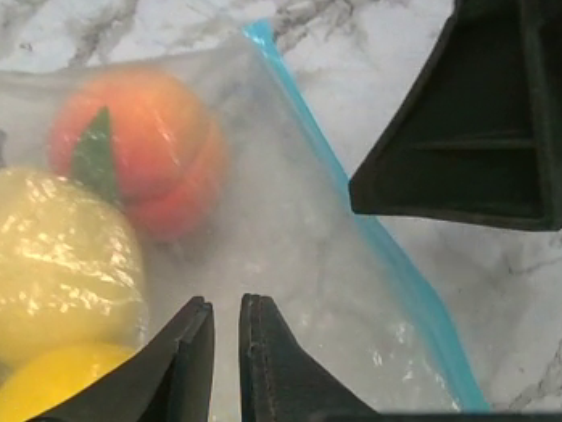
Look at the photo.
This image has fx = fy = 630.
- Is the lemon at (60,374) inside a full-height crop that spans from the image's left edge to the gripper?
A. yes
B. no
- A
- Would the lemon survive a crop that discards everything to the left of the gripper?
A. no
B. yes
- A
